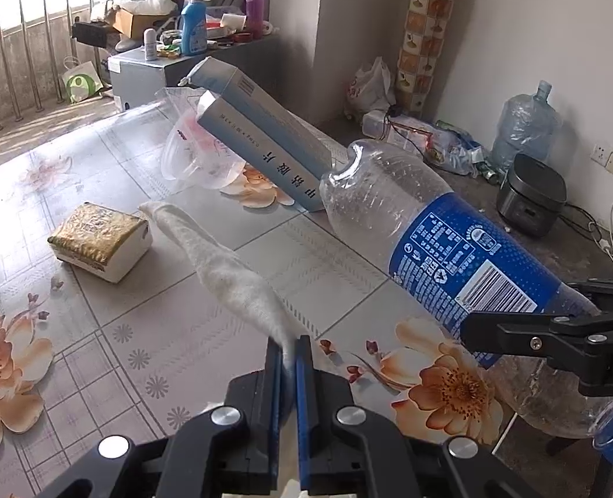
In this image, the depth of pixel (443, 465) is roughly 63 mm.
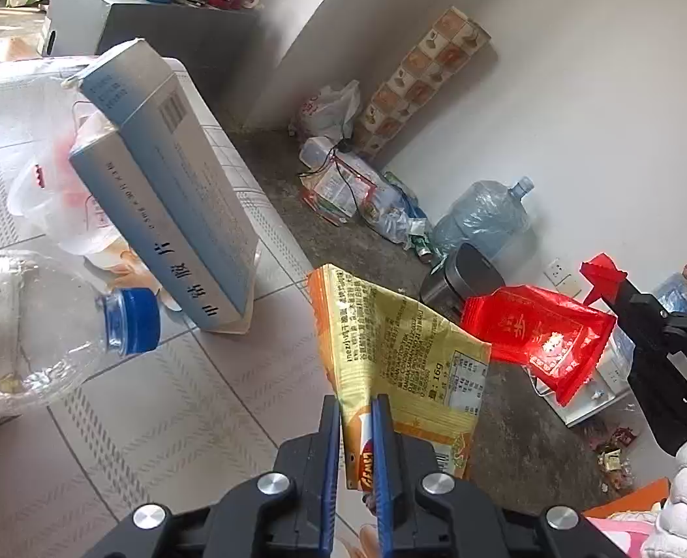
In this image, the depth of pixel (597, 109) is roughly 1247 mm.
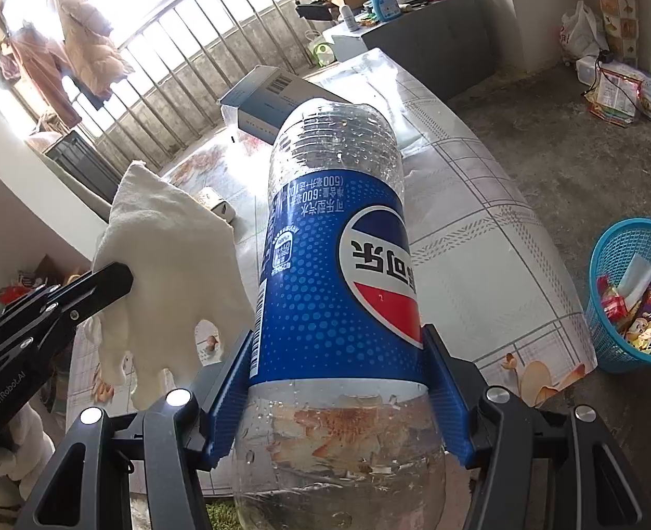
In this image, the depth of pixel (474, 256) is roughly 201 mm.
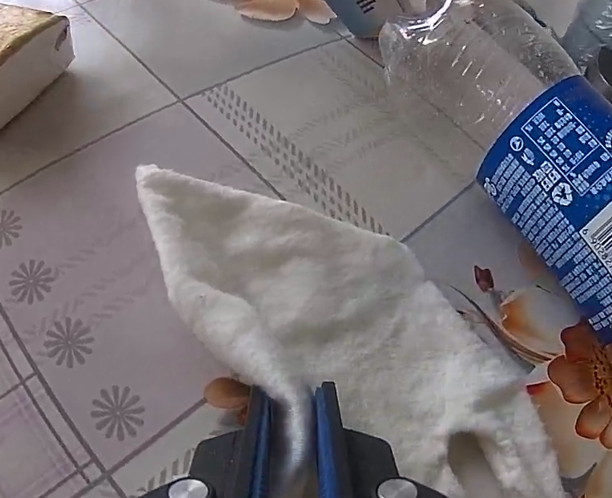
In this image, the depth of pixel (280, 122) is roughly 194 mm.
